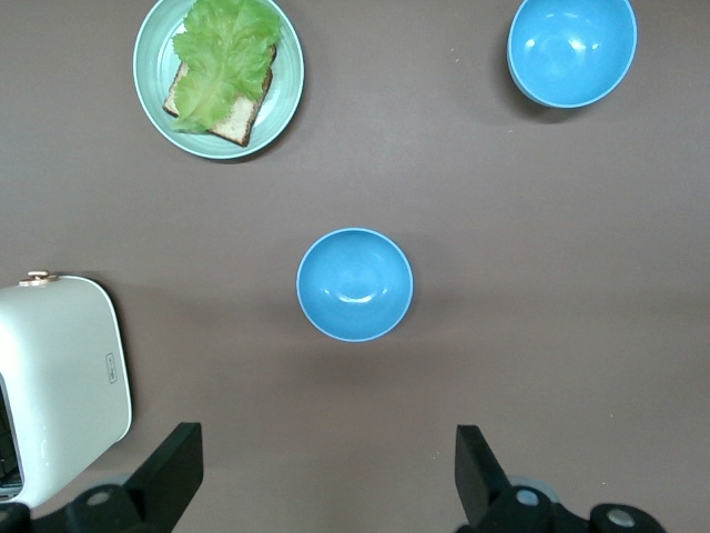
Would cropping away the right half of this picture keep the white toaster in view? Yes
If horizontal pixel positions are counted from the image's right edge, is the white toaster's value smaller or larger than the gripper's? Larger
